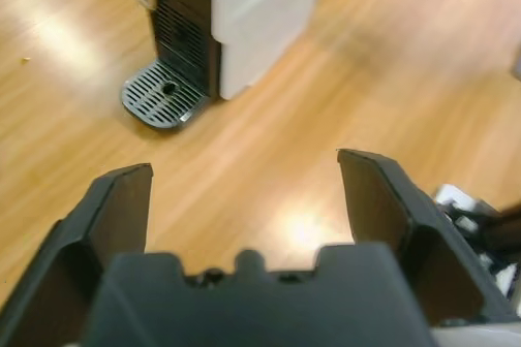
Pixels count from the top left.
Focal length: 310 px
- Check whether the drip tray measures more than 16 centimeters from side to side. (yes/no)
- No.
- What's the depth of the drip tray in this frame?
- 35.0 centimeters.
